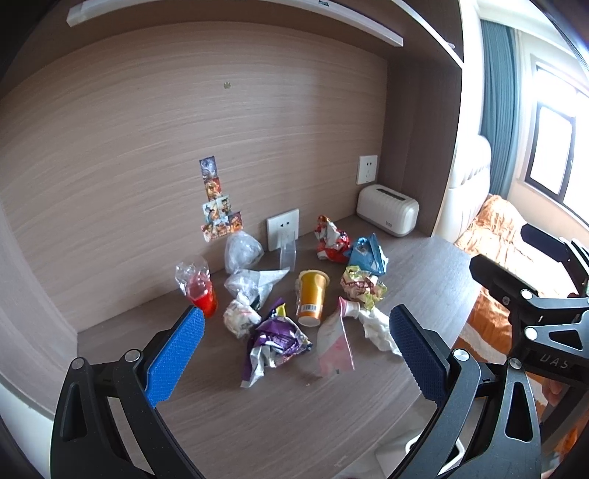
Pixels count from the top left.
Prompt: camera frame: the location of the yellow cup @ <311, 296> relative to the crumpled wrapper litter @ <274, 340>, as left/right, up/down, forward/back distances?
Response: right: 2.1 inches, then up: 1.5 inches, then forward: 4.0 inches

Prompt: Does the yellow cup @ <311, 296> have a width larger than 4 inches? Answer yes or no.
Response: no

